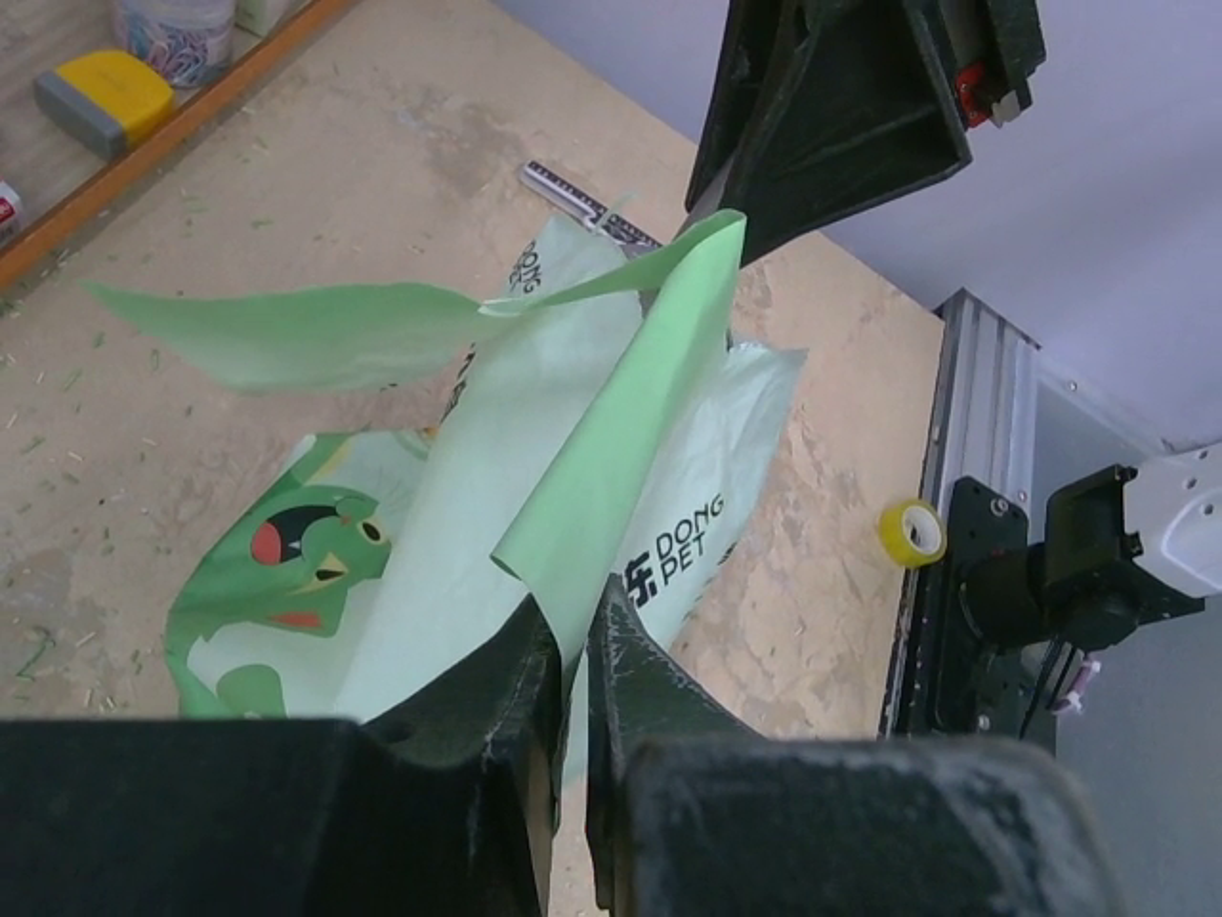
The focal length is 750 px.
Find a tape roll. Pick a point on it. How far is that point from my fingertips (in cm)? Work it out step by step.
Where the fingertips would meet: at (579, 590), depth ≈ 14.8 cm
Tape roll: at (909, 526), depth ≈ 54.0 cm
Forward = object depth − fingertip depth = 54.0 − 14.8 = 39.2 cm
Right of the fingertips ≈ 21.9 cm
Down from the fingertips ≈ 2.0 cm
Distance = √(forward² + right² + down²) = √(39.2² + 21.9² + 2.0²) = 44.9 cm
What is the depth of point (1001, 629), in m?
0.49
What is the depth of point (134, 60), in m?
0.40
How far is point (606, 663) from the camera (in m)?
0.10
